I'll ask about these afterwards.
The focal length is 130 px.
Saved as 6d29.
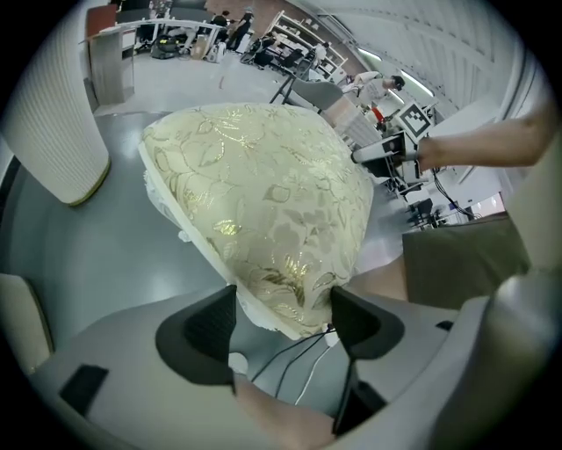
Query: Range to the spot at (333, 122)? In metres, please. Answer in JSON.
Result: {"value_m": 1.30}
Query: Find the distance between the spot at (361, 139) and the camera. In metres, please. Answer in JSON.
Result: {"value_m": 1.36}
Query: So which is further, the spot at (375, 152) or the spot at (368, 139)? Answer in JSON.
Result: {"value": "spot at (368, 139)"}
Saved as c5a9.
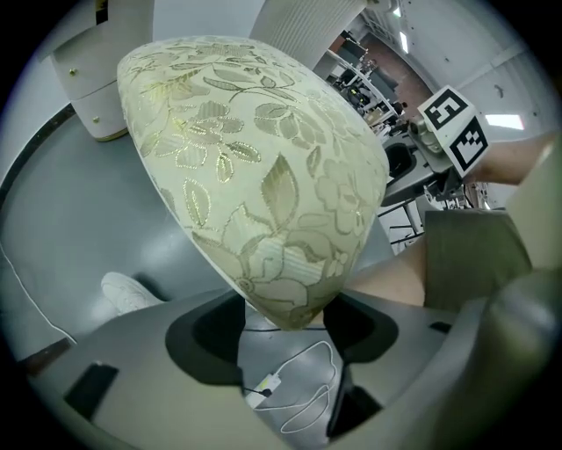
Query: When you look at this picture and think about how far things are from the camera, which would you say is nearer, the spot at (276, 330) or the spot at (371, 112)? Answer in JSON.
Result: {"value": "spot at (276, 330)"}
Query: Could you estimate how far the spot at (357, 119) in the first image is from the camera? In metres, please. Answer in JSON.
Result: {"value_m": 1.08}
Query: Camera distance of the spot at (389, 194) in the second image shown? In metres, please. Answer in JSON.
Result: {"value_m": 0.16}
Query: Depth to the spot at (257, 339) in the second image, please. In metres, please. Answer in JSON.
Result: {"value_m": 0.39}
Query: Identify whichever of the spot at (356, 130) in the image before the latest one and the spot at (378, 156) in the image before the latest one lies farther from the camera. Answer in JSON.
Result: {"value": "spot at (356, 130) in the image before the latest one"}
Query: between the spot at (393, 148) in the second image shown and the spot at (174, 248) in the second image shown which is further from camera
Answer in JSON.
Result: {"value": "spot at (174, 248) in the second image shown"}
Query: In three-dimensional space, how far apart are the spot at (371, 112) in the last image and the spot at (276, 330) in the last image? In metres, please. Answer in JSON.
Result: {"value_m": 3.96}
